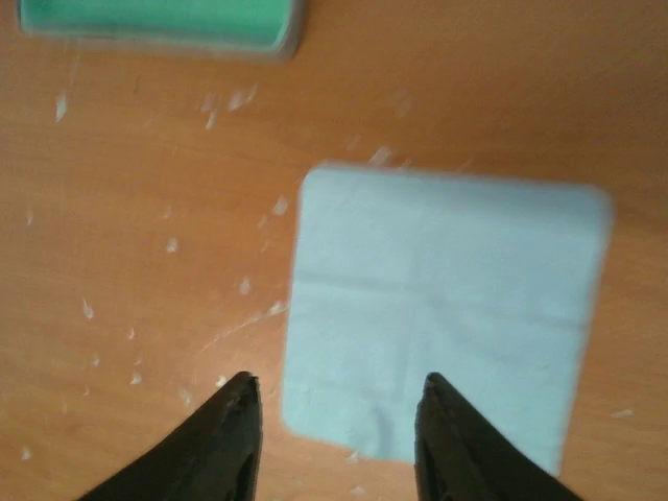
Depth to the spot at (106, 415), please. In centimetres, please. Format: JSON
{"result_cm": 24.3}
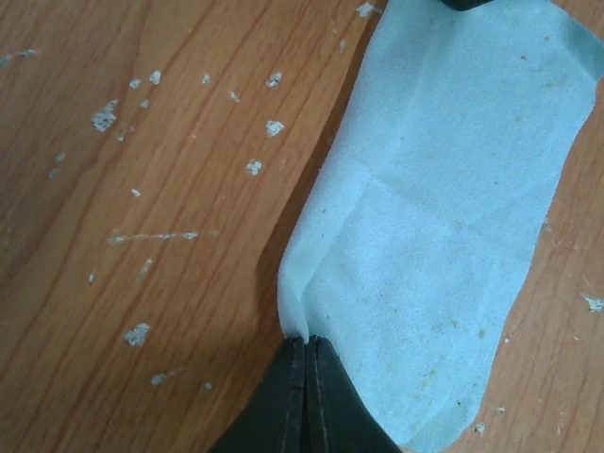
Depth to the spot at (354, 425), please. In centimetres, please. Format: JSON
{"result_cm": 5.5}
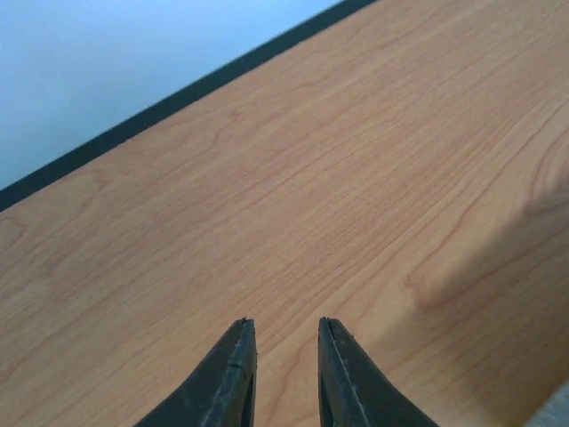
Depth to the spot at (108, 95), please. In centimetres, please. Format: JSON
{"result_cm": 25.6}
